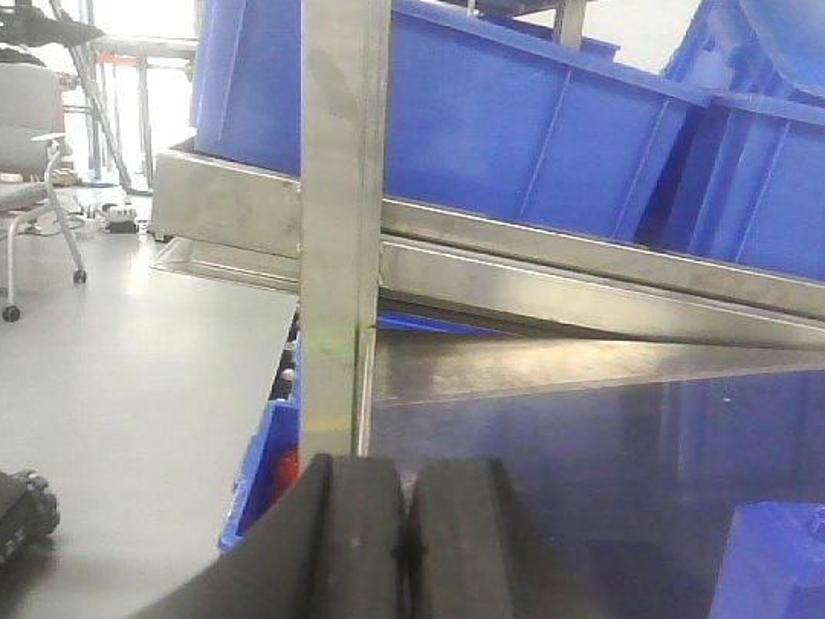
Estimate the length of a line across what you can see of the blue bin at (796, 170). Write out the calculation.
Physical size: about 14.4 cm
Opposite edges: (776, 269), (809, 108)
Size in pixels = sqrt((809 - 776)^2 + (269 - 108)^2) = 164 px
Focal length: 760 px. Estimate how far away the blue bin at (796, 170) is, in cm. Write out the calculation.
Distance = focal length * physical size / size in pixels = 760 * 14.4 / 164 = 66.7 cm
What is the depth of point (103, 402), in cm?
191.6
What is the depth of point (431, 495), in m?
0.100
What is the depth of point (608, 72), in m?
0.680
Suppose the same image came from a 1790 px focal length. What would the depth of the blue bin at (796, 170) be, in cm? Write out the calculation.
Distance = focal length * physical size / size in pixels = 1790 * 14.4 / 164 = 157.2 cm
